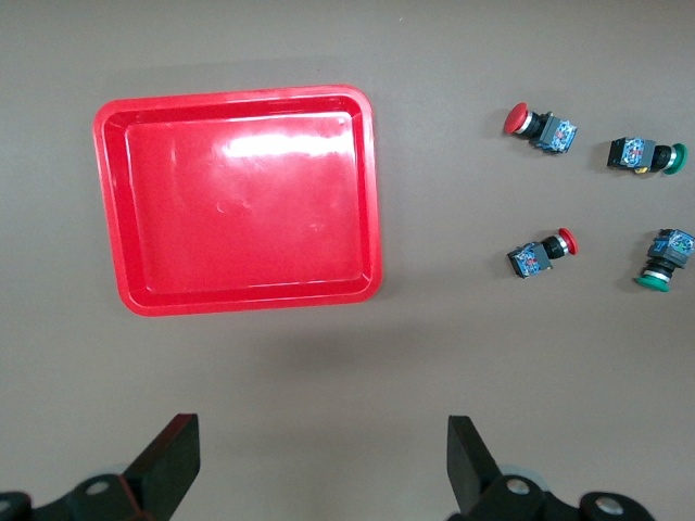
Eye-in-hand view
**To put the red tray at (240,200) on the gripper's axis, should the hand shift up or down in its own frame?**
You'd move up.

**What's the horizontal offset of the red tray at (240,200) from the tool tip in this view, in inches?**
5.2 inches left, roughly.

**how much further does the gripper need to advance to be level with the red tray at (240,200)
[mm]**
Still 383 millimetres.

